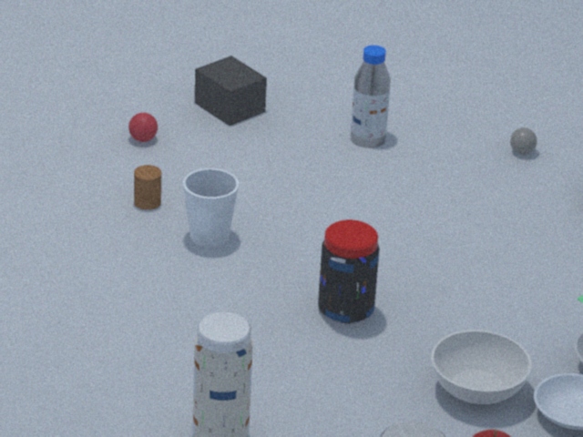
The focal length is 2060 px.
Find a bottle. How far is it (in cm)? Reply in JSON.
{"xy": [371, 99], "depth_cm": 274.1}
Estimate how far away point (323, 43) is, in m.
3.023
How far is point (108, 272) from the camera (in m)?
2.513
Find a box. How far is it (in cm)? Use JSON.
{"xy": [230, 90], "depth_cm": 278.4}
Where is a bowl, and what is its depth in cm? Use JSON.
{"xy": [480, 366], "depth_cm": 237.9}
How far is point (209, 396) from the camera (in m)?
2.199
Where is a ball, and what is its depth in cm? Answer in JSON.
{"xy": [143, 127], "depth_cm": 274.4}
